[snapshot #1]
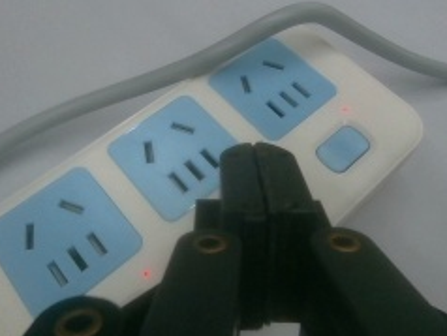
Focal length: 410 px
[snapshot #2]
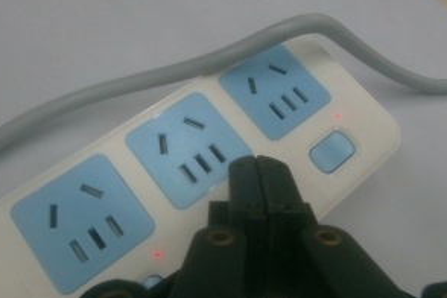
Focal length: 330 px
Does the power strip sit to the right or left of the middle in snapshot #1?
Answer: Left.
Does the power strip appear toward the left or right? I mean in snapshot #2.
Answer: Right.
